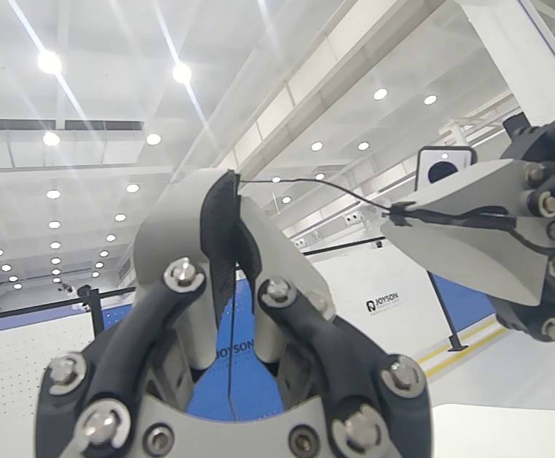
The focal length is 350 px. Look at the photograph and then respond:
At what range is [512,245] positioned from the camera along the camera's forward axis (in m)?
0.158

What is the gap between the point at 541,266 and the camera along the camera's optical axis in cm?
15.8

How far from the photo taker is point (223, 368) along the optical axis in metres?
1.653

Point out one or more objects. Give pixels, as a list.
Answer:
- tie (339, 185)

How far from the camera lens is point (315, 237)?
22.364 feet

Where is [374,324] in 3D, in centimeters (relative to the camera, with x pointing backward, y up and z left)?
(-227.6, -57.7, -57.9)

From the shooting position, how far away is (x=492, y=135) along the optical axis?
507.8 centimetres

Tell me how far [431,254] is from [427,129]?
6645 millimetres

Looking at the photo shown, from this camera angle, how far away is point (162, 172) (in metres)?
5.984

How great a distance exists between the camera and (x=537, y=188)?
162 mm

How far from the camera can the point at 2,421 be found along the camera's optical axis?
1205 millimetres

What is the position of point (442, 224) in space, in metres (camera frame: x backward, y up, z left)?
(-0.161, 0.002, -0.071)
